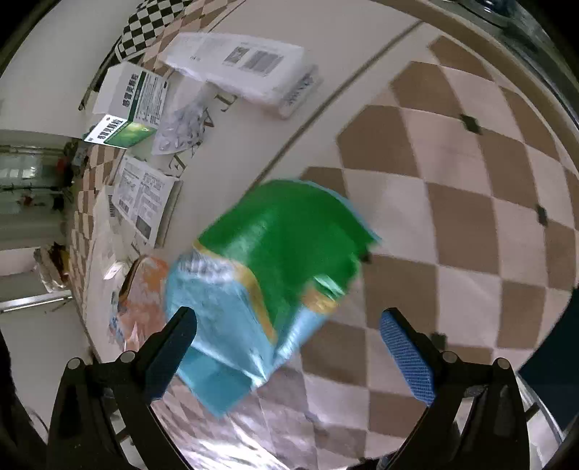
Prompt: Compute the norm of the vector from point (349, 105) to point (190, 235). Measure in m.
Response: 0.164 m

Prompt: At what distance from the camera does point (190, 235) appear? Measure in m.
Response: 0.184 m

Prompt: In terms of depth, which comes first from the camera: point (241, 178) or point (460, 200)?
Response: point (460, 200)

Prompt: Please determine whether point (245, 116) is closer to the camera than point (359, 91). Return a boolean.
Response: false

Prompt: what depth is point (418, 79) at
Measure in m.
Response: 0.107 m

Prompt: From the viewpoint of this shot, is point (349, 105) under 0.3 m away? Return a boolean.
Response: true

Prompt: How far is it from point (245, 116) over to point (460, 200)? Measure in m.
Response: 0.167 m

